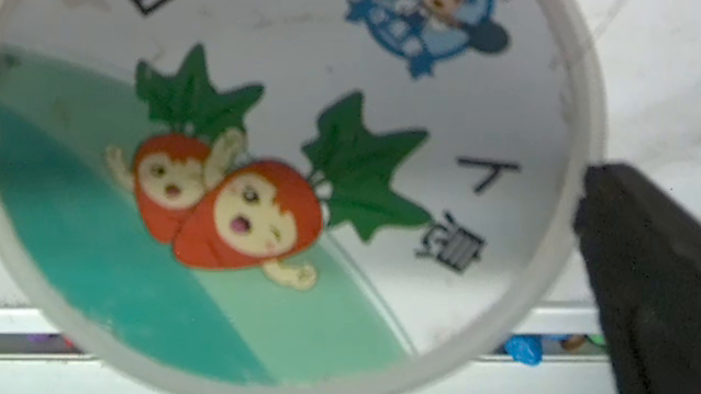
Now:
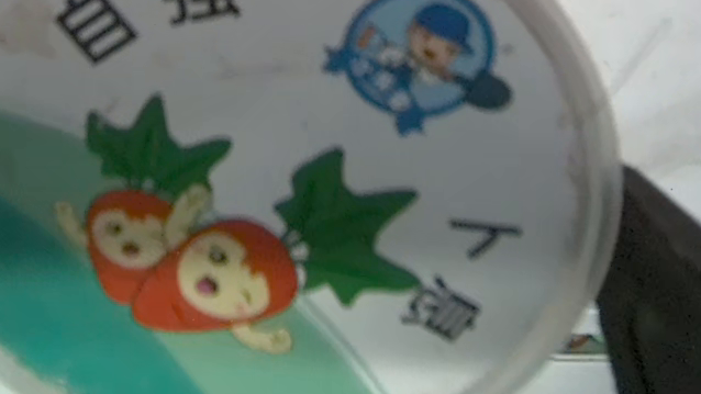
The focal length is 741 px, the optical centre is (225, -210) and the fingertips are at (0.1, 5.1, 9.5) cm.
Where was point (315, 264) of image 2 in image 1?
[337, 202]
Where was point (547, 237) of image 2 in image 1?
[543, 172]
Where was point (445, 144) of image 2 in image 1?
[452, 86]
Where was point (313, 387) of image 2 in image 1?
[335, 321]
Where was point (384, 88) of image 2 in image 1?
[398, 35]
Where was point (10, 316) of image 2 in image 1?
[62, 258]
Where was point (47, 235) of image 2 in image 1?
[98, 178]
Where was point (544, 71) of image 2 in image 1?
[537, 18]
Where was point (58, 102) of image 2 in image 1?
[112, 52]
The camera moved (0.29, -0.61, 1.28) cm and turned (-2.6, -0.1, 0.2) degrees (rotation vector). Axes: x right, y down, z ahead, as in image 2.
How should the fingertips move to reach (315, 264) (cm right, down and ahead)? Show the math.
Same point in image 1: (337, 202)
Lens distortion: small
With the camera's turn undone = (337, 202) rotated by (2.6, 0.1, -0.2) degrees = (337, 159)
Parallax in y = 159 - 264 = -105 px
Pixels from centre = 159 - (-210) = 369 px
Depth = (focal length * move down - pixels from centre * move ahead) / parallax = (741 * (-0.61) - 369 * 1.28) / (-105) = (-452.01 - 472.32) / (-105) = -924.33 / (-105) = 8.8 cm
Right of the camera: about 1.1 cm
Down from the camera: about 5.3 cm
Offset = (right, down, depth) - fingertips = (1.1, 5.3, 8.8) - (0.1, 5.1, 9.5) = (1.0, 0.2, -0.7) cm
Would the fingertips close on that exact spot? yes
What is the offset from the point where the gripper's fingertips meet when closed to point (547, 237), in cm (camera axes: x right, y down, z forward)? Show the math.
Same point in image 1: (543, 172)
Lens distortion: small
With the camera's turn undone = (543, 172) rotated by (2.6, 0.1, -0.2) degrees = (539, 130)
Parallax in y = 130 - 237 = -107 px
Pixels from centre = 130 - (-210) = 340 px
Depth = (focal length * move down - pixels from centre * move ahead) / parallax = (741 * (-0.61) - 340 * 1.28) / (-107) = (-452.01 - 435.2) / (-107) = -887.21 / (-107) = 8.3 cm
Right of the camera: about 3.6 cm
Down from the camera: about 4.7 cm
Offset = (right, down, depth) - fingertips = (3.6, 4.7, 8.3) - (0.1, 5.1, 9.5) = (3.5, -0.4, -1.2) cm
Would the fingertips close on that exact spot? maybe
